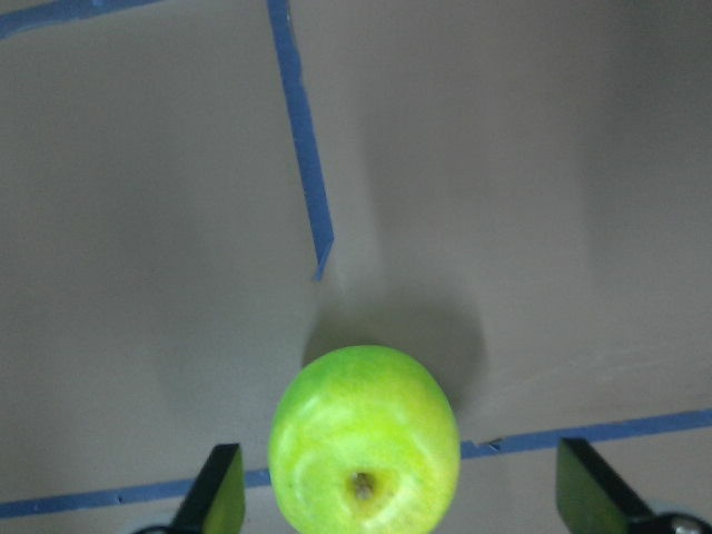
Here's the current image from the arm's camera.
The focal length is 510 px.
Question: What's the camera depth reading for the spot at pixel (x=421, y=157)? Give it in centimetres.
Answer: About 22.7 cm

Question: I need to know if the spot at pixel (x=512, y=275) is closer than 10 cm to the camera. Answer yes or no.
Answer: No

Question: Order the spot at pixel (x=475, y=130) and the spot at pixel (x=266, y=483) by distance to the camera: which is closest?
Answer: The spot at pixel (x=475, y=130)

